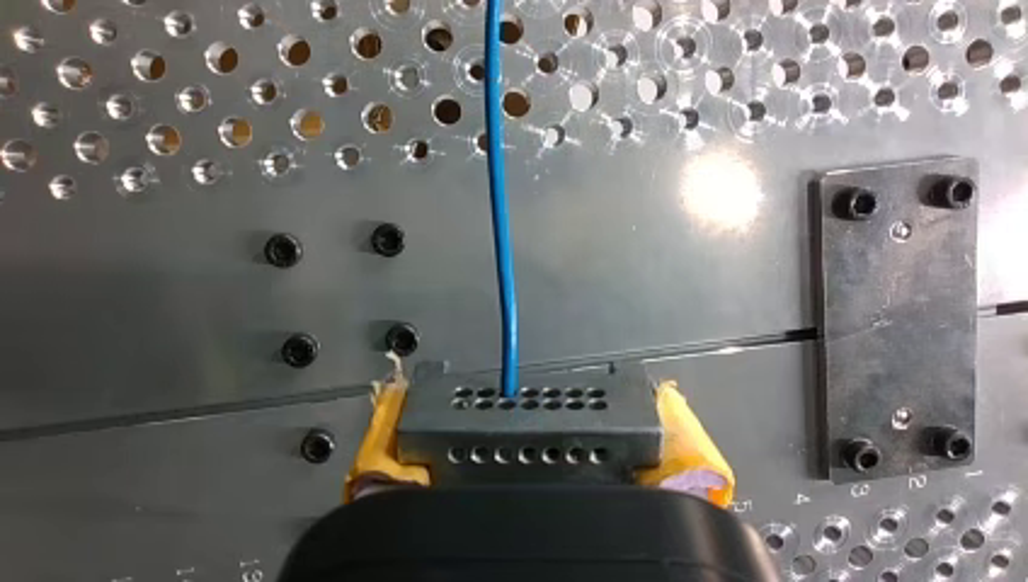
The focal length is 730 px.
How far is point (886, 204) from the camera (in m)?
0.221
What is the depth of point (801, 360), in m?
0.234
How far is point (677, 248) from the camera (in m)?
0.224
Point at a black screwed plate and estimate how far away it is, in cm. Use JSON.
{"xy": [893, 318], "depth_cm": 22.8}
